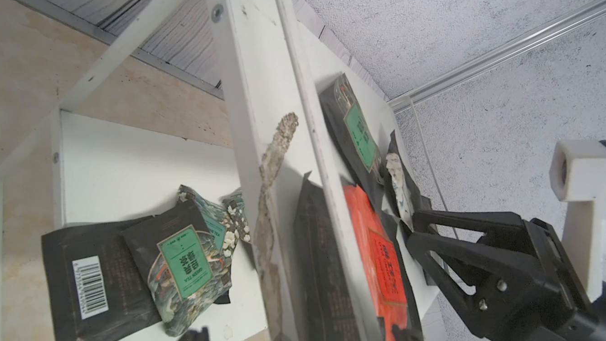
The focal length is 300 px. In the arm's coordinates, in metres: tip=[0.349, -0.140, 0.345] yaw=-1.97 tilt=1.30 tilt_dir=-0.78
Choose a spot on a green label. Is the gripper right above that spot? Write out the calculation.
Green label: pixel (182, 252)
Spot straight below the gripper: (280, 339)
Gap right in the picture: about 0.057 m (measured in the arm's xy plane; from this camera angle, the point appears left of the landing spot)
Gap up in the picture: about 0.081 m
Picture right, in the arm's axes = (cos(yaw), sin(yaw)) = (cos(-1.97), sin(-1.97)) = (-0.389, -0.921)
Picture up, in the arm's axes = (-sin(yaw), cos(yaw)) = (0.921, -0.389)
Move = gap right * picture right + gap up * picture up = 0.057 * (-0.389, -0.921) + 0.081 * (0.921, -0.389) = (0.052, -0.084) m
New position = tip + move = (0.349, -0.140) + (0.052, -0.084) = (0.401, -0.224) m
Length of the move = sqrt(0.052^2 + (-0.084)^2) = 0.099 m
Lined up (within 0.02 m)? 0.099 >= 0.02, so no
